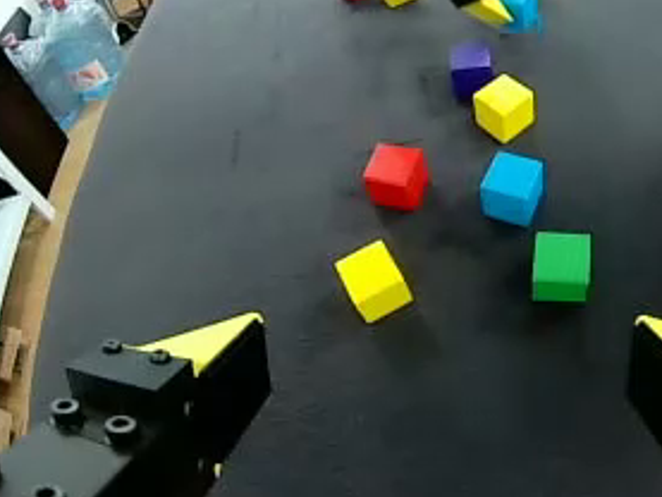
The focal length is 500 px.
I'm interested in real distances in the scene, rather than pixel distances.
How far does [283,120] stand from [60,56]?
1983mm

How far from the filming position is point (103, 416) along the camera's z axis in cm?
8.0

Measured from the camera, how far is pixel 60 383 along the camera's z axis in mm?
345

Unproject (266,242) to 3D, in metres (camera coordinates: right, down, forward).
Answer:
(-0.045, -0.003, 0.352)

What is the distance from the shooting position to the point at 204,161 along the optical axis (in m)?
0.42

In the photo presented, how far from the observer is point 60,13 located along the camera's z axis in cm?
179.9

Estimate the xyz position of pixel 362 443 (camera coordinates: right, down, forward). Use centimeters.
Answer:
(1.2, 10.7, 26.2)

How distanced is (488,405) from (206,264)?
0.21 m

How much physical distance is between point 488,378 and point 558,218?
0.363 ft

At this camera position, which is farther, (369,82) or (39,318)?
(39,318)

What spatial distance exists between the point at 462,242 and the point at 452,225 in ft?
0.05

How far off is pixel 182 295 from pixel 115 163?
18.7 centimetres

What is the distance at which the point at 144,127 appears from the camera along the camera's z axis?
474 millimetres

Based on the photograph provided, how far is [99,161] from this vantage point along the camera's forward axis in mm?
471

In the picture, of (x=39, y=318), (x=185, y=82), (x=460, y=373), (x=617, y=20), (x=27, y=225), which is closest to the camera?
(x=460, y=373)

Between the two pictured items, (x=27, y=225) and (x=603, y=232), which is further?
(x=27, y=225)

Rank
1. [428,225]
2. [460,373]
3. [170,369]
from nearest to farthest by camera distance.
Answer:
[170,369] < [460,373] < [428,225]

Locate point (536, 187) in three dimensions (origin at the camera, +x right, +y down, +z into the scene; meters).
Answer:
(0.120, -0.034, 0.277)

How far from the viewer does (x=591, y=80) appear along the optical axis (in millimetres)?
335

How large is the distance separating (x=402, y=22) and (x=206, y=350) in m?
0.42

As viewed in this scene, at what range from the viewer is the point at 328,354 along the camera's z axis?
0.968ft

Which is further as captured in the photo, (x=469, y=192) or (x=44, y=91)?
(x=44, y=91)

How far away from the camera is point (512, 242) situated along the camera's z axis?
0.29 m
